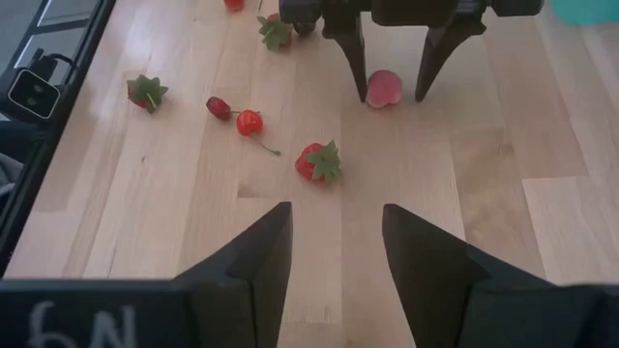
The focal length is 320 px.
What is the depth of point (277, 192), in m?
0.278
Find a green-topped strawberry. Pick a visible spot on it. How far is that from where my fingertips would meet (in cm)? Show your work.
Where the fingertips would meet: at (338, 227), depth ≈ 10.9 cm
Green-topped strawberry: at (147, 91), depth ≈ 33.0 cm
Forward = object depth - fingertip depth = 33.0 - 10.9 = 22.1 cm
Right of the fingertips ≈ -18.0 cm
Down from the fingertips ≈ -10.6 cm
Straight-line distance = sqrt(forward^2 + right^2 + down^2) = sqrt(22.1^2 + (-18.0)^2 + (-10.6)^2) = 30.4 cm
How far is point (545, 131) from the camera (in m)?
0.254
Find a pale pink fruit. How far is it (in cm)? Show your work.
Location: (385, 82)
Edge pixels: (384, 70), (384, 105)
Size in the image = 105 - 70 = 35 px
Actual size ≈ 3.1 cm
Depth = focal length * actual size / size in the image = 320 * 3.1 / 35 = 28.3 cm
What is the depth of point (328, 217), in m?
0.260
